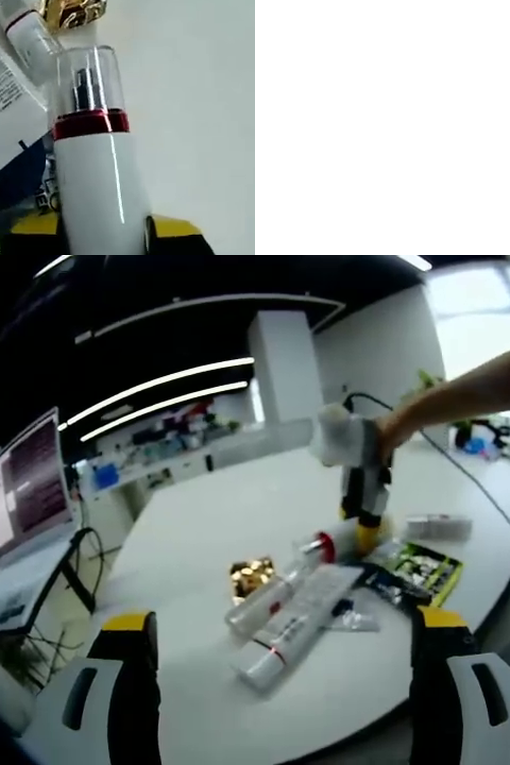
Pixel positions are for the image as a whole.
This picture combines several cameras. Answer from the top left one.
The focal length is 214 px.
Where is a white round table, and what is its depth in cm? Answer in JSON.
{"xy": [243, 80], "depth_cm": 14.2}
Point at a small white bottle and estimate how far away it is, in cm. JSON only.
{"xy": [17, 19], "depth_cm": 12.3}
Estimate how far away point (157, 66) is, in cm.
14.4
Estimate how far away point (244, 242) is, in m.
0.113
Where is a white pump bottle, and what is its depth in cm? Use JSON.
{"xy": [96, 182], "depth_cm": 8.8}
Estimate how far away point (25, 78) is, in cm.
12.6
